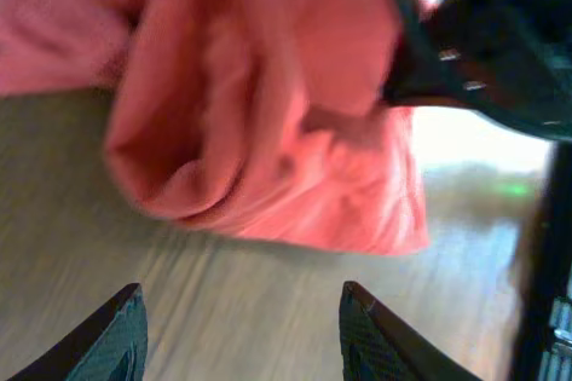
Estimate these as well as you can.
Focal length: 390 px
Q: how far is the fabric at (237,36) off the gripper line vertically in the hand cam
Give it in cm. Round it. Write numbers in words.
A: up: five centimetres
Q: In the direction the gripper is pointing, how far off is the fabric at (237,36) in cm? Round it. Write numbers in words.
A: eleven centimetres
